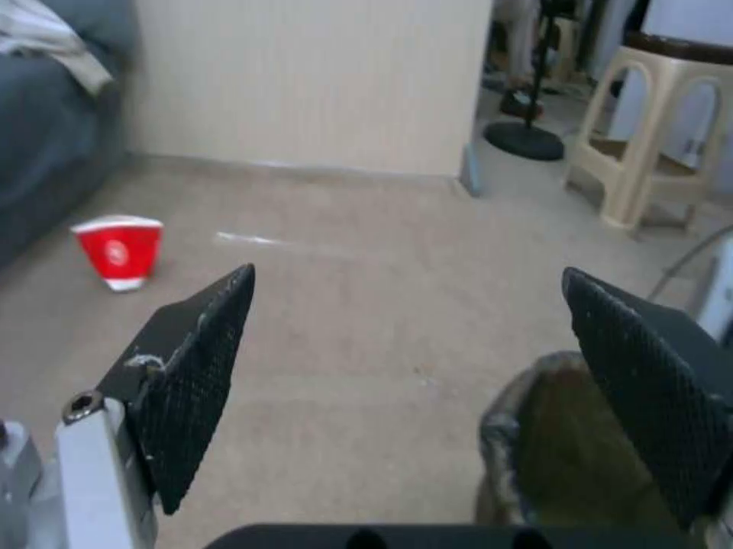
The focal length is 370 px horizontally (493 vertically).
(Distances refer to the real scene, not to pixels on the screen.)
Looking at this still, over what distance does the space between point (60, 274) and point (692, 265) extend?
1.680 meters

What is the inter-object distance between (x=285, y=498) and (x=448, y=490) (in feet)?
0.772

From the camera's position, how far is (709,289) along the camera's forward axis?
2.469 feet

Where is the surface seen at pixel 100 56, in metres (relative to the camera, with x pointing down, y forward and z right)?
(-0.443, 0.978, -0.702)

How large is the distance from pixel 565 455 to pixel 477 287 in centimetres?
53.6

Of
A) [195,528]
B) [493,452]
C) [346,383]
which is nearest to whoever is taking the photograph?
[493,452]

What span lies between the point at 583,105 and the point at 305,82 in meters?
2.374

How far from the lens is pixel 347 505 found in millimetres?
519

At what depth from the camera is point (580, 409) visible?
373 millimetres

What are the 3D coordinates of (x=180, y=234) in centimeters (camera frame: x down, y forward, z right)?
(-8.2, 92.5, -46.0)

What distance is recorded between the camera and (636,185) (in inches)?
47.56

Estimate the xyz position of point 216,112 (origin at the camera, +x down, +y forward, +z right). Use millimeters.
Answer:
(-405, 1205, -483)

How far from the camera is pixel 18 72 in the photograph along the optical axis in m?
0.759

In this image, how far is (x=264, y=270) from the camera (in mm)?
865

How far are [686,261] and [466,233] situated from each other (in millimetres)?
692

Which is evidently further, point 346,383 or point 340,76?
point 340,76

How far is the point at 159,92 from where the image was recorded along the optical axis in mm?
1162

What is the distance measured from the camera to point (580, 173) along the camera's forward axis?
162.5 cm

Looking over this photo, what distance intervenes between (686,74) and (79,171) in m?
1.681

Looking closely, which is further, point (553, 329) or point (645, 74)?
point (645, 74)

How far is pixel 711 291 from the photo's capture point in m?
0.735

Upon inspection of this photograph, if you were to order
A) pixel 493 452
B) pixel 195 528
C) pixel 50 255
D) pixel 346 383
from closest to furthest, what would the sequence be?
1. pixel 493 452
2. pixel 195 528
3. pixel 346 383
4. pixel 50 255

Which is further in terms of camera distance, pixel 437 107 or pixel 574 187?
pixel 574 187
